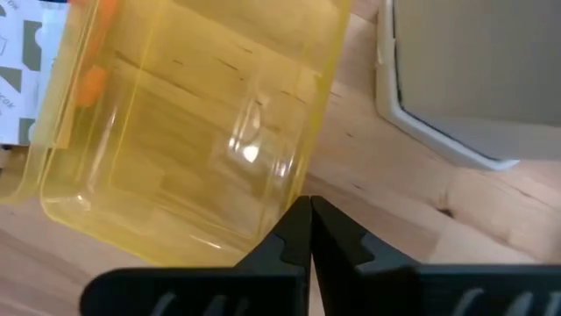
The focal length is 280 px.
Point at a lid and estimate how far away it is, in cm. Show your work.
Location: (189, 86)
Opposite edges: (59, 132), (316, 132)
Size in pixels = 316 - 59 = 257 px
Physical size ~ 15.6 cm
Depth = focal length * physical size / size in pixels = 280 * 15.6 / 257 = 17.0 cm
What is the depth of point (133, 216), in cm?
17.6
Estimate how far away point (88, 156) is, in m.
0.173
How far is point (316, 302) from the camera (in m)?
0.175
